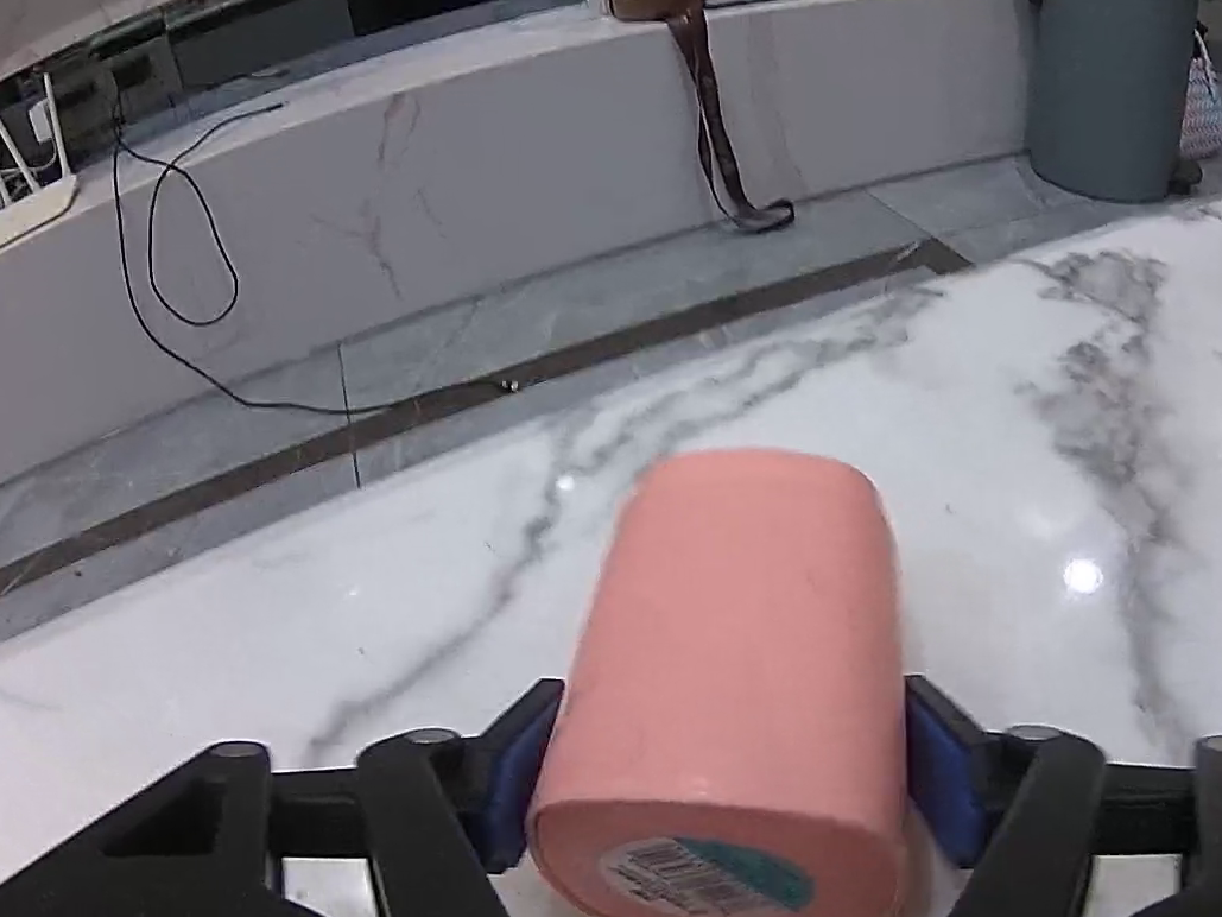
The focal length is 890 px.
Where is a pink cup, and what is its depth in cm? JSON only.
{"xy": [723, 772], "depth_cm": 10.2}
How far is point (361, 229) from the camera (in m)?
1.017
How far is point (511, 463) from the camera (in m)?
0.241
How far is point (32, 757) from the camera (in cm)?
17.0
